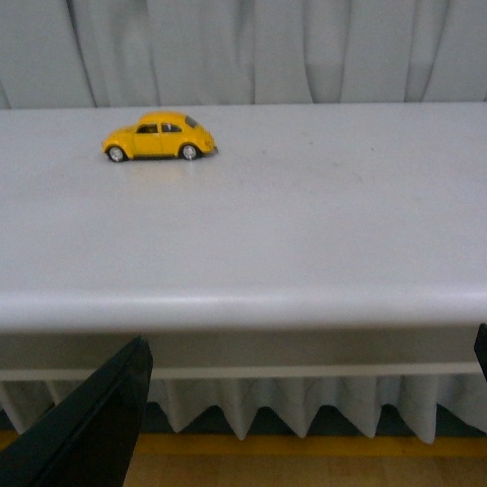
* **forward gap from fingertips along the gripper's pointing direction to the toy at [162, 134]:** 37.2 cm.
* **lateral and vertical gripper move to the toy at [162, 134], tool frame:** 12.0 cm left, 4.4 cm down.
